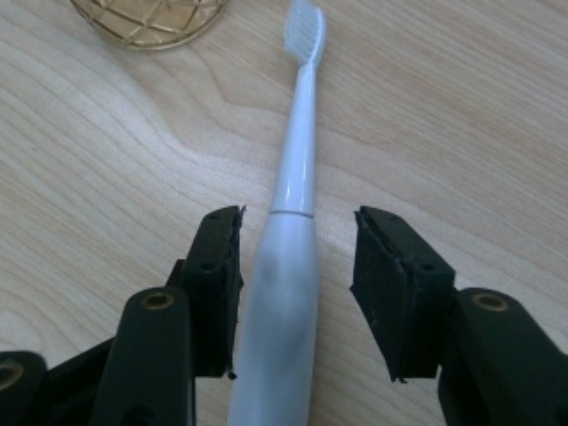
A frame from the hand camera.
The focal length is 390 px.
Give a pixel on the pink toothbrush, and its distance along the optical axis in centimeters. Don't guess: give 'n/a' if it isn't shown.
n/a
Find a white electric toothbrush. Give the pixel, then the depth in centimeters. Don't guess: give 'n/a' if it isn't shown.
<290, 220>, 13.0 cm
